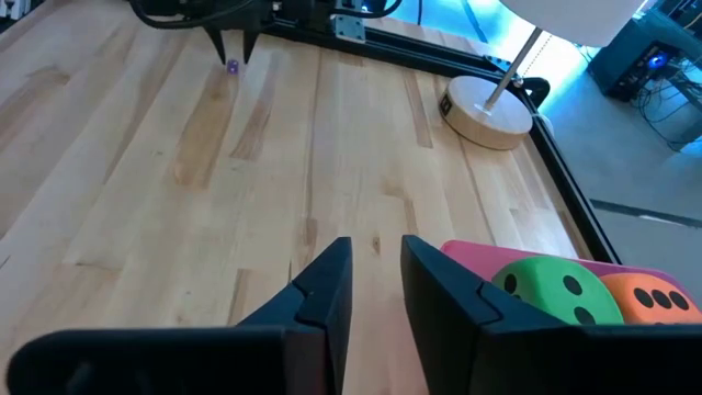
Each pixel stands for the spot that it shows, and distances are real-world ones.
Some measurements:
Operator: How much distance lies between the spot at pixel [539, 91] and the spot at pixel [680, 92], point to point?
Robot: Around 325.6cm
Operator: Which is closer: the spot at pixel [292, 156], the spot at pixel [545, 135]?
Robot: The spot at pixel [292, 156]
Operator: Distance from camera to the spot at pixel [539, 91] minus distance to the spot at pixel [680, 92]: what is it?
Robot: Around -219.9cm
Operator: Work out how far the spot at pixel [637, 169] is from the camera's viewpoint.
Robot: Around 235.4cm
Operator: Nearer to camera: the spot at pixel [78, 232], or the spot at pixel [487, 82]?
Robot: The spot at pixel [78, 232]
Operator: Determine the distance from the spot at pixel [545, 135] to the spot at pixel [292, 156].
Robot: Around 40.1cm
